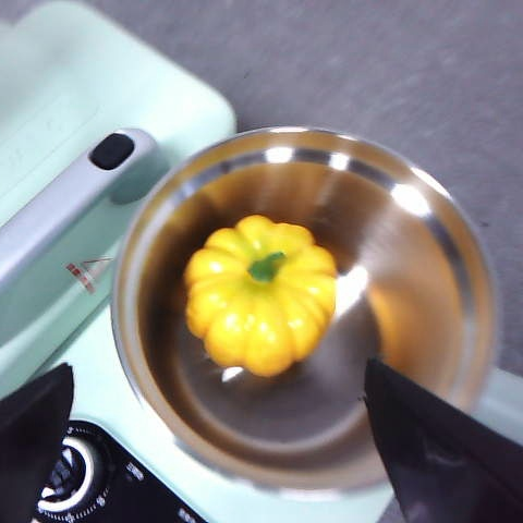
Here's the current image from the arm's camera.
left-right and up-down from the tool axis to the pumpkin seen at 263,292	Right: 2.1 cm / down: 2.8 cm
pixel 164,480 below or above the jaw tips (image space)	Below
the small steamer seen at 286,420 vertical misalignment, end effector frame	Down: 9.3 cm
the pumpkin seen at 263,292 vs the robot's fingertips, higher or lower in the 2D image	Higher
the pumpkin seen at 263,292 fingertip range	11.5 cm
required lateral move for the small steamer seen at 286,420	Right
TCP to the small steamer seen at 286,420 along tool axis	9.8 cm
